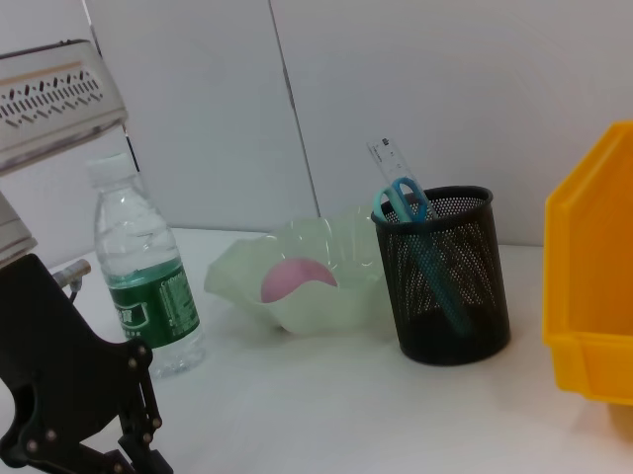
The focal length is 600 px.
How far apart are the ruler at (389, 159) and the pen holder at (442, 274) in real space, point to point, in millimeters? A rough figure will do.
approximately 101 millimetres
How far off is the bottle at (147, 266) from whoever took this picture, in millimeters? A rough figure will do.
approximately 463 millimetres
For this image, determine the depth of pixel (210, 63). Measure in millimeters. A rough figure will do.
approximately 792 millimetres
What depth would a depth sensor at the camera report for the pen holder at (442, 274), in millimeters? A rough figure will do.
approximately 394 millimetres
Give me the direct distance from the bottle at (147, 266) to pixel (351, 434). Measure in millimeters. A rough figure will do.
approximately 206 millimetres
